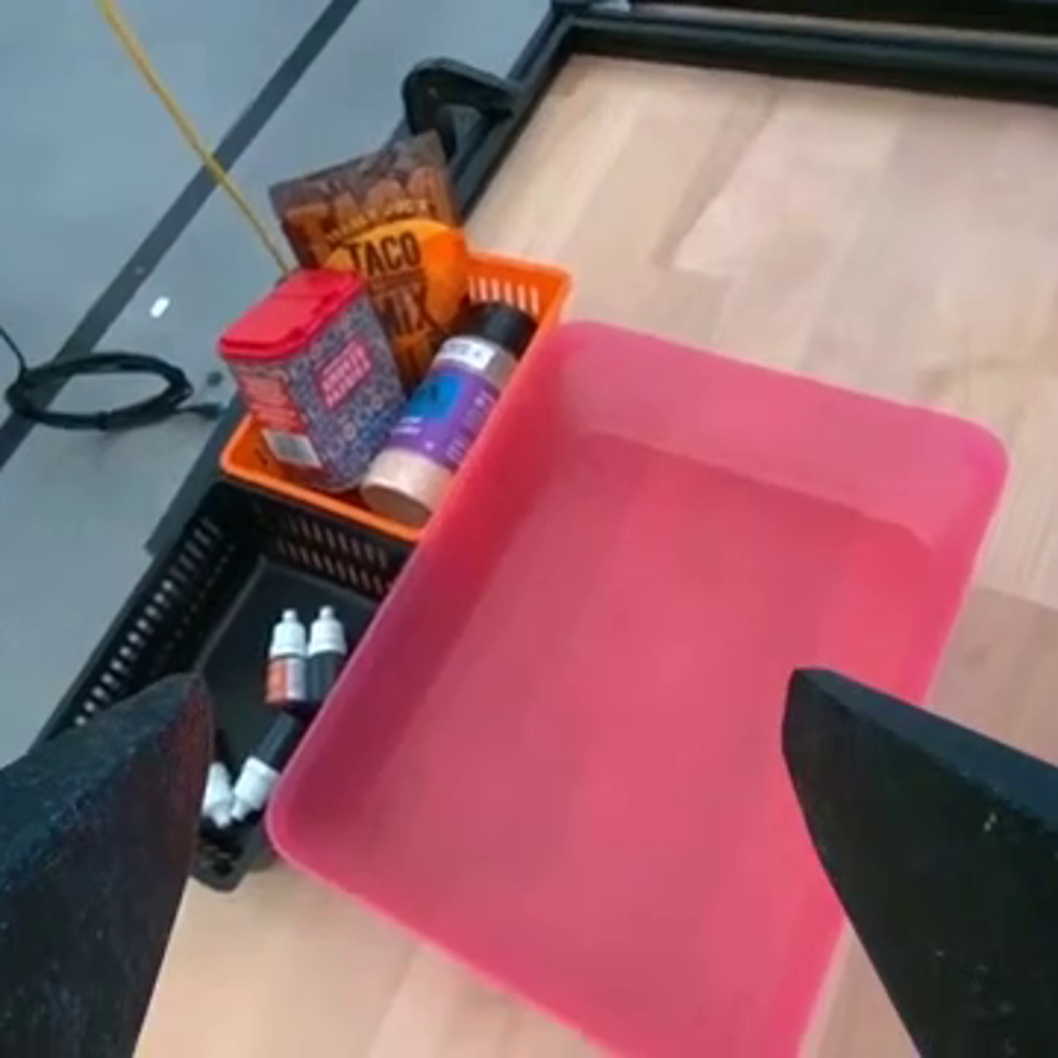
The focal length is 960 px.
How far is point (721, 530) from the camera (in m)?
0.420
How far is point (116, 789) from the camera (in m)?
0.080
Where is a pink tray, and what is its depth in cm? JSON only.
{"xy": [689, 648], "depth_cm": 39.8}
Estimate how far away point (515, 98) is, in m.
0.555
